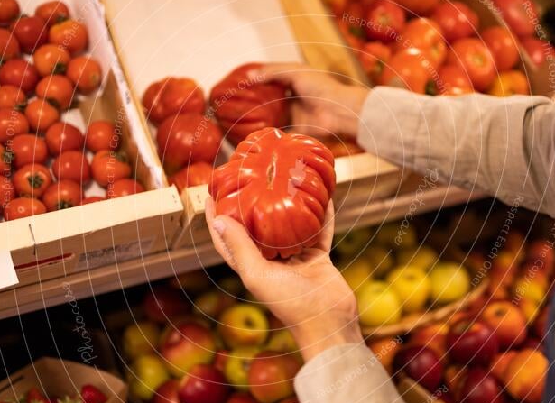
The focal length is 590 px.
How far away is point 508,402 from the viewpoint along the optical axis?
3.28 ft

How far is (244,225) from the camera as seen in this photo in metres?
0.64

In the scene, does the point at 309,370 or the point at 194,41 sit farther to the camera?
the point at 194,41

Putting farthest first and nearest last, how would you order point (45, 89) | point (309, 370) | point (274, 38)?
point (274, 38), point (45, 89), point (309, 370)

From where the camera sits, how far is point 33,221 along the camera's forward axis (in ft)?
2.29

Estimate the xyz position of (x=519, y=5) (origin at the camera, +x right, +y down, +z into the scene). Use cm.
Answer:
(52, -42, 127)

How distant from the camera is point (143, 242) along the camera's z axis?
0.83 meters

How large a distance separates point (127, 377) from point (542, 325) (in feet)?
2.37

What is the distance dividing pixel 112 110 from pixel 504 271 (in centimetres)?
76

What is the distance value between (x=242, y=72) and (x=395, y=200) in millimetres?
332

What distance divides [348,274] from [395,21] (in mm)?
502

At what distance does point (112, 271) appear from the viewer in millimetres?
859

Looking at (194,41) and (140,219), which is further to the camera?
(194,41)

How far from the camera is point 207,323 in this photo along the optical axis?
0.97 metres

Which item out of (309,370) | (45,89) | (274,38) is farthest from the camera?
(274,38)

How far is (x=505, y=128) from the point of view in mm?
812

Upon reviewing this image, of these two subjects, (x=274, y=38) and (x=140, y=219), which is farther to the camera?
(x=274, y=38)

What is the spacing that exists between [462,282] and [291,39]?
54 cm

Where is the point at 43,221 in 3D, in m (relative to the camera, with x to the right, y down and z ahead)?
(-0.27, 0.02, 0.70)

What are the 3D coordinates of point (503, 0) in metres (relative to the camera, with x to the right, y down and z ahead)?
(0.48, -0.43, 1.25)

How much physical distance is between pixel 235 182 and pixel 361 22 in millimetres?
631

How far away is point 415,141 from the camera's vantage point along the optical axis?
880 mm

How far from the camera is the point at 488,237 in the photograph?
1.20 meters
